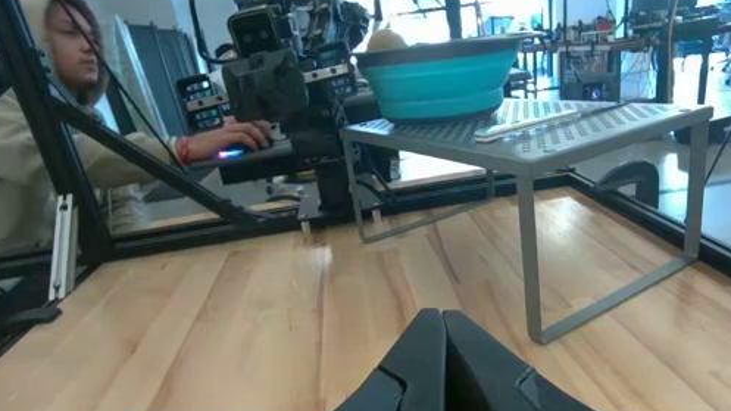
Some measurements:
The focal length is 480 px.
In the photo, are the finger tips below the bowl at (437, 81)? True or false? True.
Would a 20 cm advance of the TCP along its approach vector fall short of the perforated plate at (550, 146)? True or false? True
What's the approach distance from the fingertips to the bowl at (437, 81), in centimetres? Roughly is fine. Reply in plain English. To be level with the bowl at (437, 81), the gripper must still advance 40 cm.
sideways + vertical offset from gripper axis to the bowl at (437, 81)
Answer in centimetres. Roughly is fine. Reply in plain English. To line the gripper up with the bowl at (437, 81) in its own frame, it should move 2 cm right and 4 cm up.
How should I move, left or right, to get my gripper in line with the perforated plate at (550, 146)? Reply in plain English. In this image, the perforated plate at (550, 146) sits on the gripper's right.
